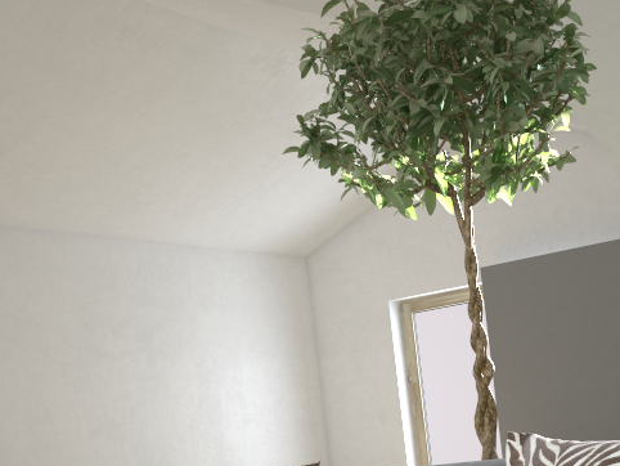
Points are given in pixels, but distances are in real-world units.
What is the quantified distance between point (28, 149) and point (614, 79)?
14.0ft

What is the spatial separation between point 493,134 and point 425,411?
8.94m

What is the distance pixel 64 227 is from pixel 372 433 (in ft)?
12.4

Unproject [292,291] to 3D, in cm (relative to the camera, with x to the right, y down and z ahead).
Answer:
(-18, 61, 1198)

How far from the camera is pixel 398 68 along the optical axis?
9.52 feet

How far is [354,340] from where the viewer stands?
38.7ft

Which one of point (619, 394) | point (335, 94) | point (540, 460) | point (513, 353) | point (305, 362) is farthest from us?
point (305, 362)

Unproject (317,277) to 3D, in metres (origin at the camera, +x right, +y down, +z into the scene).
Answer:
(0.08, 0.47, 12.16)

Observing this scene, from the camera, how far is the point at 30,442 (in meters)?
9.10

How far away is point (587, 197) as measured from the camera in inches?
404

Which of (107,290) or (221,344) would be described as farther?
(221,344)

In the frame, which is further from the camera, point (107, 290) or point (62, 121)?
point (107, 290)

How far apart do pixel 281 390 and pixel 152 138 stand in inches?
134

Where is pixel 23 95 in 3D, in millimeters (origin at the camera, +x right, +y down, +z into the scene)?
(-1877, -877, 8074)

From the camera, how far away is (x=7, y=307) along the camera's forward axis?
9235 mm

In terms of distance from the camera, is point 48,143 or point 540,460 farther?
point 48,143

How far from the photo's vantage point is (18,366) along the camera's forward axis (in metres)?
9.18

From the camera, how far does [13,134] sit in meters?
8.40

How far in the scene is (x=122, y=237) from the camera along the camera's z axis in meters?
10.3

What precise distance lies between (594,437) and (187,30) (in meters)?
4.76

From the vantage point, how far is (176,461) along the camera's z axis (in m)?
10.2

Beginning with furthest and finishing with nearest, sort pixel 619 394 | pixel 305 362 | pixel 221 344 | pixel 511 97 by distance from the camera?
1. pixel 305 362
2. pixel 221 344
3. pixel 619 394
4. pixel 511 97

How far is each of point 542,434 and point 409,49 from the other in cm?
778
